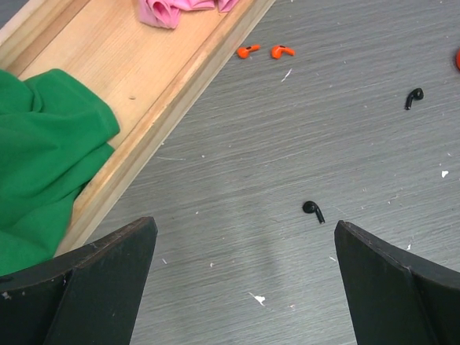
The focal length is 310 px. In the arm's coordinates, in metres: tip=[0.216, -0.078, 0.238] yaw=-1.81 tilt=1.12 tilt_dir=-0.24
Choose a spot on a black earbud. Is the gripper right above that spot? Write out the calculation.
Black earbud: at (310, 207)
Where the gripper would land: (248, 249)
Error right in the picture ≈ 0.075 m
Error up in the picture ≈ 0.050 m
Picture right, in the arm's axes = (cos(yaw), sin(yaw)) = (cos(-1.81), sin(-1.81)) = (-0.237, -0.972)
Picture up, in the arm's axes = (-sin(yaw), cos(yaw)) = (0.972, -0.237)
Move = error right × picture right + error up × picture up = 0.075 × (-0.237, -0.972) + 0.050 × (0.972, -0.237) = (0.031, -0.085) m
New position = tip + move = (0.216, -0.078) + (0.031, -0.085) = (0.247, -0.163) m
Length of the move = √(0.031² + (-0.085)²) = 0.090 m
Lined up (within 0.02 m)? 0.090 ≥ 0.02, so no
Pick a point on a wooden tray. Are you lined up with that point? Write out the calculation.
Wooden tray: at (149, 71)
Where the gripper would land: (248, 249)
Error right in the picture ≈ -0.134 m
Error up in the picture ≈ 0.237 m
Picture right, in the arm's axes = (cos(yaw), sin(yaw)) = (cos(-1.81), sin(-1.81)) = (-0.237, -0.972)
Picture up, in the arm's axes = (-sin(yaw), cos(yaw)) = (0.972, -0.237)
Move = error right × picture right + error up × picture up = -0.134 × (-0.237, -0.972) + 0.237 × (0.972, -0.237) = (0.262, 0.074) m
New position = tip + move = (0.216, -0.078) + (0.262, 0.074) = (0.478, -0.004) m
Length of the move = √(0.262² + 0.074²) = 0.272 m
Lined up (within 0.02 m)? 0.272 ≥ 0.02, so no
